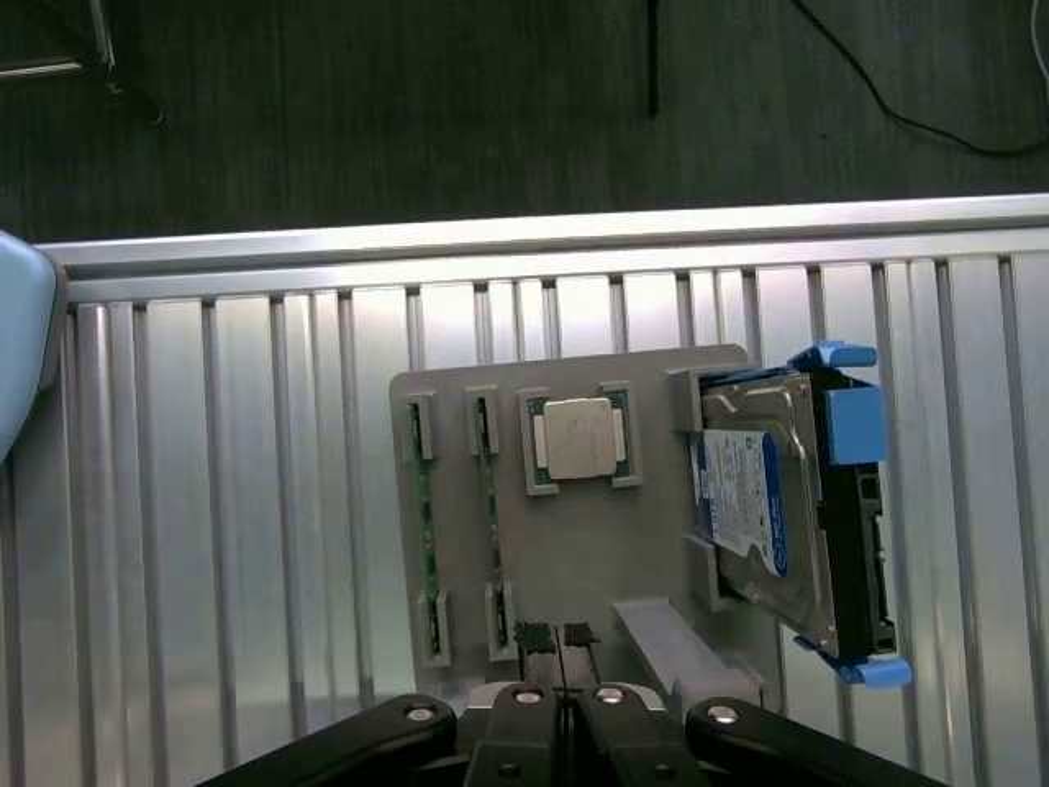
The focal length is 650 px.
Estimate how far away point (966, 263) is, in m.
0.392
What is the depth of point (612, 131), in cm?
126.2
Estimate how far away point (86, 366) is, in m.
0.370
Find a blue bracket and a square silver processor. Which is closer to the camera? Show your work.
Blue bracket: at (882, 673), depth ≈ 21.3 cm
Square silver processor: at (581, 443), depth ≈ 35.6 cm
Depths: 21.3 < 35.6
Answer: blue bracket
